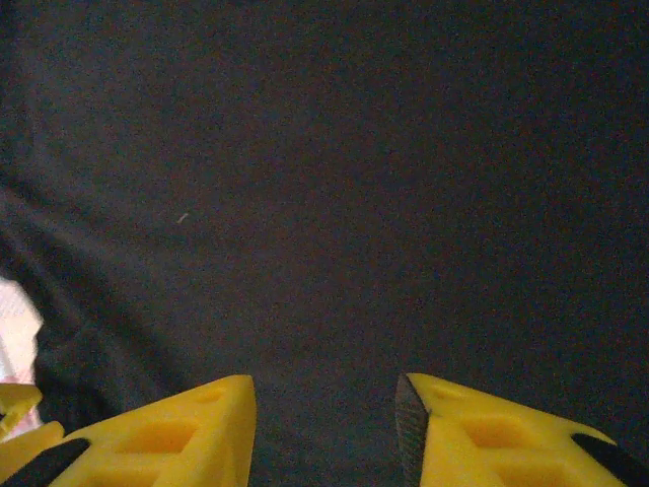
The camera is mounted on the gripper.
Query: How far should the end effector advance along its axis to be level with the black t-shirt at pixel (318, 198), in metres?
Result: About 0.111 metres.
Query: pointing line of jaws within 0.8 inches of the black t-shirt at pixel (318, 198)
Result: yes
